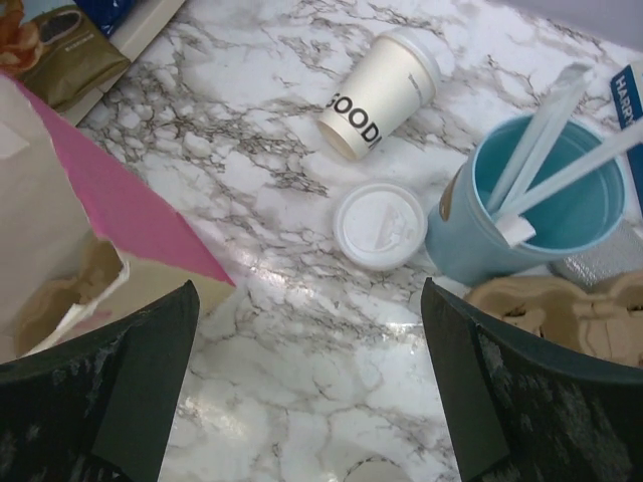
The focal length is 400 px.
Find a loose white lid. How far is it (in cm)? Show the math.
Location: (381, 226)
Edge pixels: (333, 225), (426, 225)
Span in pixels = 426 − 333 = 93 px
Physical span ≈ 9.3 cm
Depth = focal length × physical span ÷ span in pixels = 400 × 9.3 ÷ 93 = 40.0 cm
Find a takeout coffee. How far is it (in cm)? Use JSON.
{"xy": [382, 92], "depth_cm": 38.5}
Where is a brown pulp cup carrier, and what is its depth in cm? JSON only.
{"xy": [563, 306], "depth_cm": 33.0}
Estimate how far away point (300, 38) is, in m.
0.488
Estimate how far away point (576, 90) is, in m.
0.261
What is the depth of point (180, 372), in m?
0.132
